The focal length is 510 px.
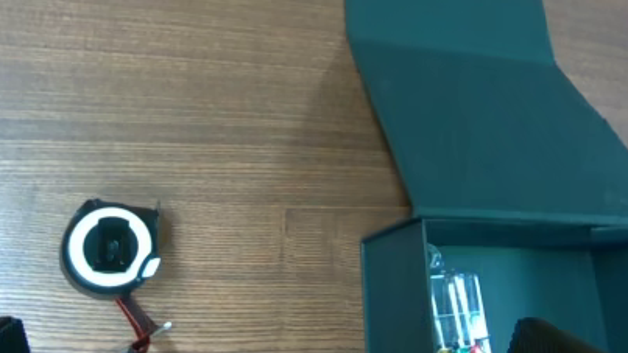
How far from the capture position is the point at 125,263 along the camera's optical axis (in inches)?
11.00

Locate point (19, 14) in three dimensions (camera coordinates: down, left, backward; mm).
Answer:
(-114, 207, -335)

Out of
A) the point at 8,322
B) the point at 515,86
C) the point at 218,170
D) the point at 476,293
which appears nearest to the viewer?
the point at 8,322

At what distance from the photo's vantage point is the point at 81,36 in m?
0.344

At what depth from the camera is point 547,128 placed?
1.294 feet

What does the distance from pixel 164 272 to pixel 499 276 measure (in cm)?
24.5

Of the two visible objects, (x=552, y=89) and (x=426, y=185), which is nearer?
(x=426, y=185)

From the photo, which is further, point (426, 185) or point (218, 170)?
point (218, 170)

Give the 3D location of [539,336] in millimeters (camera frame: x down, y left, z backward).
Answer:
(27, -38, -89)

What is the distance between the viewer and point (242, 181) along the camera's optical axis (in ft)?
1.152

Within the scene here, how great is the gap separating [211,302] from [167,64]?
17.1 centimetres

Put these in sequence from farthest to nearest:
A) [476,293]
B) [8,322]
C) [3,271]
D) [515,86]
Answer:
[515,86], [476,293], [3,271], [8,322]

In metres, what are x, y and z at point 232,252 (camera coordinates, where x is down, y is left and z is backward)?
(0.051, 0.055, -0.335)

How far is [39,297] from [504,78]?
0.385 m

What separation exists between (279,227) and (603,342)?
0.861 ft

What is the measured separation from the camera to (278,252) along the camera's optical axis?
345 mm

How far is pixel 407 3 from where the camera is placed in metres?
0.442

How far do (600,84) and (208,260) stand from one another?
1.287 ft

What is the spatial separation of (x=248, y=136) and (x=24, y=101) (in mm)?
153

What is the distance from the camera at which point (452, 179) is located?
0.325 metres

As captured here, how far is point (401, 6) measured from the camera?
0.438 metres

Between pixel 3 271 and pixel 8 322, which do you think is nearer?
pixel 8 322

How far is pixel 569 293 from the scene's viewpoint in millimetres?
405
